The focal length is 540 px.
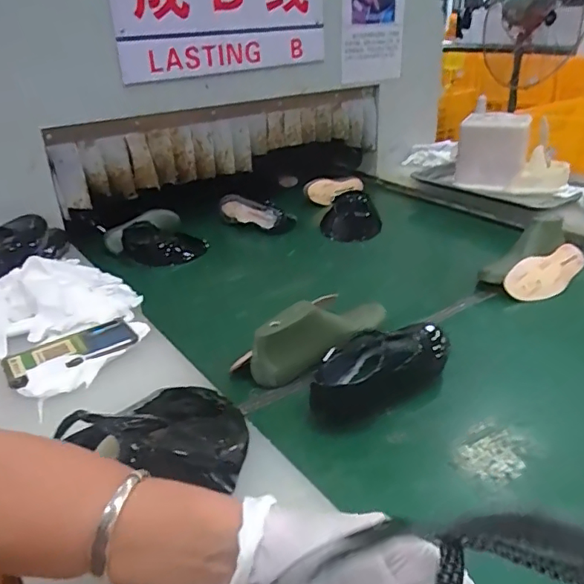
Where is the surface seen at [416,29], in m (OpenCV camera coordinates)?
(0.301, -0.636, 1.304)

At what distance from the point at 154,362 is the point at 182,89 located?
63.5cm

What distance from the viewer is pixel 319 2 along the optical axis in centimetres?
112.3

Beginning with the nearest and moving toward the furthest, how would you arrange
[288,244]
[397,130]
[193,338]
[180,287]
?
[193,338] → [180,287] → [288,244] → [397,130]

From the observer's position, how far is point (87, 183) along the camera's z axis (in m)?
1.10

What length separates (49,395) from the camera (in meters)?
0.65

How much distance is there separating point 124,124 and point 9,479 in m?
0.97

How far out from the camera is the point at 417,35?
4.311 ft

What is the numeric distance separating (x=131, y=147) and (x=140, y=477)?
953 millimetres

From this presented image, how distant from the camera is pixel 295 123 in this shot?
1.28m

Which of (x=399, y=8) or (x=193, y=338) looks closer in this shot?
(x=193, y=338)

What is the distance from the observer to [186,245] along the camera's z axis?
115.9 centimetres

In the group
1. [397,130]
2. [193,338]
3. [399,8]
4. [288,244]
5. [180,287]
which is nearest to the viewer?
[193,338]

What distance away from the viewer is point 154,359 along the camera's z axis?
721 millimetres

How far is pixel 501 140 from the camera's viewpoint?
1.18 meters

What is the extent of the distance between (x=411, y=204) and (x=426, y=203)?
0.05m

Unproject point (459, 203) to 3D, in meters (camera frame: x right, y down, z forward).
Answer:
(0.402, -0.213, 1.293)

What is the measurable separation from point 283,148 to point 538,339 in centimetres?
78.8

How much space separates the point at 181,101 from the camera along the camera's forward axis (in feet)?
3.67

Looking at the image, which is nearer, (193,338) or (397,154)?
(193,338)

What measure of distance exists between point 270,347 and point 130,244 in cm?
53.1

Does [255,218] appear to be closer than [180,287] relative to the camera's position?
No

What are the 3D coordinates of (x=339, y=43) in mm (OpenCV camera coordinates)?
(108, -558, 1210)
